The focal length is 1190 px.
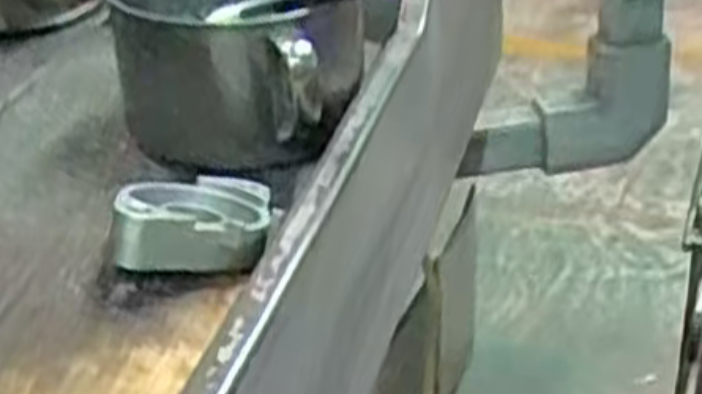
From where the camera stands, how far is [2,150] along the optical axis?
2.085 ft

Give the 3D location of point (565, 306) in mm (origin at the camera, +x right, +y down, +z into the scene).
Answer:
(362, 185, 1996)

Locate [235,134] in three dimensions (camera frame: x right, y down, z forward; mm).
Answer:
(-57, -31, 590)

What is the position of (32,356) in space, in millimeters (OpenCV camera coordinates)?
(-121, 61, 451)

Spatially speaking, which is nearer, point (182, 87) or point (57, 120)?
point (182, 87)

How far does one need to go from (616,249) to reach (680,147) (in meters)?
0.57

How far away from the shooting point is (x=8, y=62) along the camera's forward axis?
2.457 feet

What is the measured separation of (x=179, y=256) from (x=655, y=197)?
1941mm

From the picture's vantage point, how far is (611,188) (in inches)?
88.09

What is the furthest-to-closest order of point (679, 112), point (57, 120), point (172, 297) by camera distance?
point (679, 112), point (57, 120), point (172, 297)

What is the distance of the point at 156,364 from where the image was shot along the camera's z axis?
450 mm

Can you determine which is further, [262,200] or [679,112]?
[679,112]

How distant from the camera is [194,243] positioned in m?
0.47

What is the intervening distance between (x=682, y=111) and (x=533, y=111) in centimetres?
170.2

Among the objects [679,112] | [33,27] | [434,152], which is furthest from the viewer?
[679,112]

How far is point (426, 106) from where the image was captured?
0.90 m

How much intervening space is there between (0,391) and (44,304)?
52mm

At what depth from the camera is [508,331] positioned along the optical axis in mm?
1871

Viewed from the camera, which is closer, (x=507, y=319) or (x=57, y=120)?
(x=57, y=120)

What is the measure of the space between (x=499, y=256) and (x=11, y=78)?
1.27m

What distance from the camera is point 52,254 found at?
1.664 ft

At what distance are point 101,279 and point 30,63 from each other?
0.30 m

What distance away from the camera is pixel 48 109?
26.48 inches
